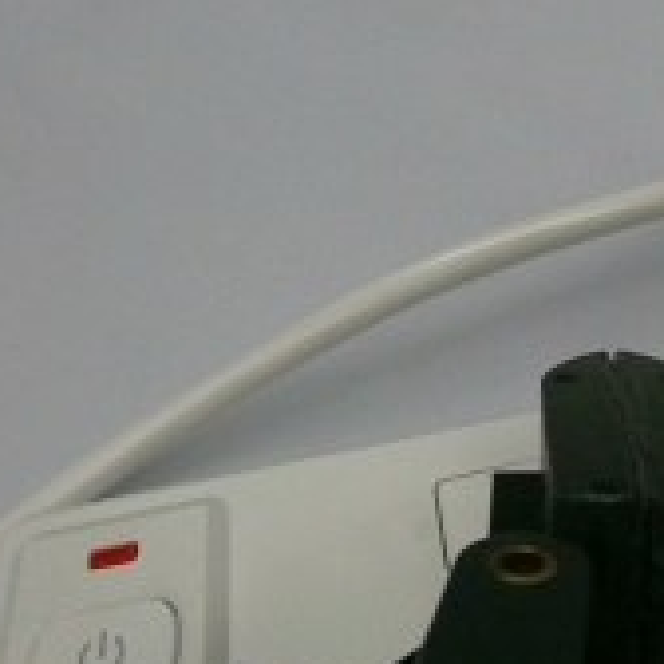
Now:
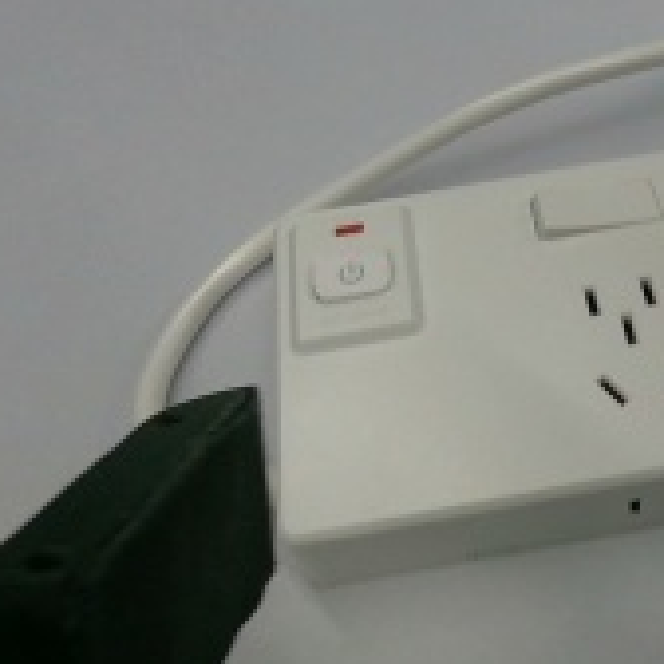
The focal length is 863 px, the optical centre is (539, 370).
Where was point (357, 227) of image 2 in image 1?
[128, 550]
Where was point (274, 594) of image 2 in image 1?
out of view
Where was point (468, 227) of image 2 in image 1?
[324, 543]
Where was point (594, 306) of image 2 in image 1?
out of view
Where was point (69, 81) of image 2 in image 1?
out of view
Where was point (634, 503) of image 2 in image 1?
out of view
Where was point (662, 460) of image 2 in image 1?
out of view
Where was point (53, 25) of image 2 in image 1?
out of view
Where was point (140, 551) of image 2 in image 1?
on the gripper
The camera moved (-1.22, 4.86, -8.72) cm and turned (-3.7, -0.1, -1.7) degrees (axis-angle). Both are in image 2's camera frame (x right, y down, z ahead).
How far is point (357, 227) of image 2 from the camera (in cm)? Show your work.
Match in image 1: (128, 550)
Lens distortion: small
With the camera's turn undone = (128, 550) rotated by (3.7, 0.1, 1.7) degrees = (130, 480)
Parallax in y = 480 - 227 = 253 px
Pixels from centre = 480 - 370 = 110 px
Depth = (focal length * move down - pixels from centre * move ahead) / parallax = (863 * 4.86 - 110 * (-8.72)) / 253 = (4194.18 - (-959.2)) / 253 = 5153.38 / 253 = 20.4 cm
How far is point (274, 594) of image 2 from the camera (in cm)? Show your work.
Match in image 1: out of view, so can't triangulate
Depth ~ 18.4 cm
